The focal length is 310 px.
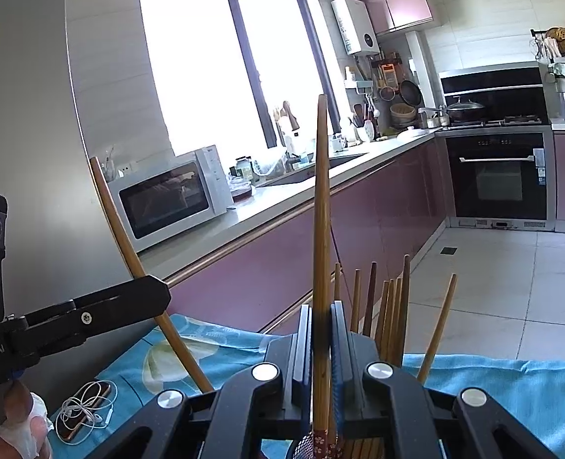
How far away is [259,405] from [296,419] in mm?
11

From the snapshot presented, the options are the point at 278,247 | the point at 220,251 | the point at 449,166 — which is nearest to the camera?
the point at 220,251

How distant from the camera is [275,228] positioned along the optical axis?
1.042m

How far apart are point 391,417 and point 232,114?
1843 millimetres

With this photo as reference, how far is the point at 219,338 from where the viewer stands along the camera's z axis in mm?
519

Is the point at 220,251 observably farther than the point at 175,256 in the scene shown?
Yes

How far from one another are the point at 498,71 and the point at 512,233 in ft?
4.356

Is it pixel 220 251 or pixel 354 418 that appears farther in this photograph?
pixel 220 251

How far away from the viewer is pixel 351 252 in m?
1.347

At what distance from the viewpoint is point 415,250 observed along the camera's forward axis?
184.2 cm

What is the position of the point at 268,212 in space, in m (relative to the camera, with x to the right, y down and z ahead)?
(-0.046, -0.057, 1.020)

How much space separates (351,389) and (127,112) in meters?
1.445

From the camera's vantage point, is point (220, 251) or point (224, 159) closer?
point (220, 251)

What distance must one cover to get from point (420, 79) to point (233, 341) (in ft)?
8.994

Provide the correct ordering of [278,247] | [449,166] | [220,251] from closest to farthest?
[220,251]
[278,247]
[449,166]

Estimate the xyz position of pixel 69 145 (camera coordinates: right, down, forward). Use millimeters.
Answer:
(-464, -181, 520)

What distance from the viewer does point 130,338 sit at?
1.975 feet

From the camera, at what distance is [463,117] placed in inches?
76.59

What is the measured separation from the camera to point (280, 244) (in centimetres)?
105.8

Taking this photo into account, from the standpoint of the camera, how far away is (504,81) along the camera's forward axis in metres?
1.735

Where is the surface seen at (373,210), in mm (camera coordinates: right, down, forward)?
(449, -96, 1464)

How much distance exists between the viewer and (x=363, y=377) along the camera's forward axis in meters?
0.076

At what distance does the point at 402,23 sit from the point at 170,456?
9.384ft
